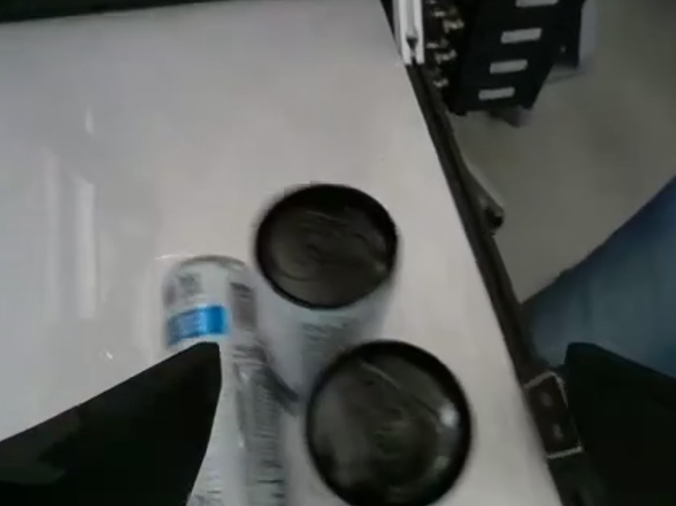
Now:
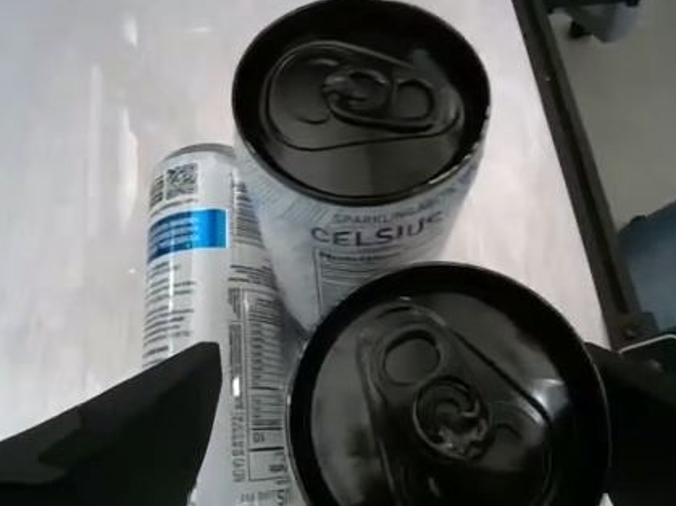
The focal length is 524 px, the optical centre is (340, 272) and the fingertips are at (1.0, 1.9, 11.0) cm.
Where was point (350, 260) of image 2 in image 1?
[325, 341]
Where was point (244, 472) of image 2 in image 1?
[254, 500]
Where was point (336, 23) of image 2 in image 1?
[309, 200]
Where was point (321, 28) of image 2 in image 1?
[301, 203]
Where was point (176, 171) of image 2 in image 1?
[186, 278]
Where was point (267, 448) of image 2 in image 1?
[269, 481]
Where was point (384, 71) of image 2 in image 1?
[339, 229]
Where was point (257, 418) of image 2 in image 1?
[260, 459]
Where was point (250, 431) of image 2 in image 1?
[256, 468]
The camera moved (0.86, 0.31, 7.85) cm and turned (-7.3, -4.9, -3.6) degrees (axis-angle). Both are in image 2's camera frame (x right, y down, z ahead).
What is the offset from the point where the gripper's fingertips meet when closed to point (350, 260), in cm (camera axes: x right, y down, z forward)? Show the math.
In image 1: (325, 341)
Lens distortion: small
Corrected for the turn = (325, 341) rotated by (7.3, 4.9, 3.6) degrees = (368, 274)
Shift in x = 368 - 350 = 18 px
Pixels from centre = 368 - 340 = 28 px
Depth = (focal length × move right - pixels from centre × move ahead) / shift = (524 × 0.86 - 28 × 7.85) / 18 = (450.64 - 219.8) / 18 = 230.84 / 18 = 12.8 cm
Right of the camera = (x - centre x) × depth / focal length = (350 - 340) × 12.8 / 524 = 0.2 cm
Down from the camera = (y - centre y) × depth / focal length = (260 - 272) × 12.8 / 524 = -0.3 cm
Offset = (right, down, depth) - fingertips = (0.2, -0.3, 12.8) - (1.0, 1.9, 11.0) = (-0.8, -2.2, 1.8) cm
Is that point where the fingertips would close? no
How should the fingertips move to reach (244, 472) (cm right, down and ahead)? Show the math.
In image 1: (254, 500)
Lens distortion: small
Corrected for the turn = (254, 500) rotated by (7.3, 4.9, 3.6) degrees = (291, 418)
Shift in y = 418 - 472 = -54 px
Pixels from centre = 418 - 272 = 146 px
Depth = (focal length × move down - pixels from centre × move ahead) / shift = (524 × 0.31 - 146 × 7.85) / (-54) = (162.44 - 1146.1) / (-54) = -983.66 / (-54) = 18.2 cm
Right of the camera = (x - centre x) × depth / focal length = (244 - 340) × 18.2 / 524 = -3.3 cm
Down from the camera = (y - centre y) × depth / focal length = (472 - 272) × 18.2 / 524 = 6.9 cm
Offset = (right, down, depth) - fingertips = (-3.3, 6.9, 18.2) - (1.0, 1.9, 11.0) = (-4.3, 5.0, 7.2) cm
Is that point where the fingertips would close? no
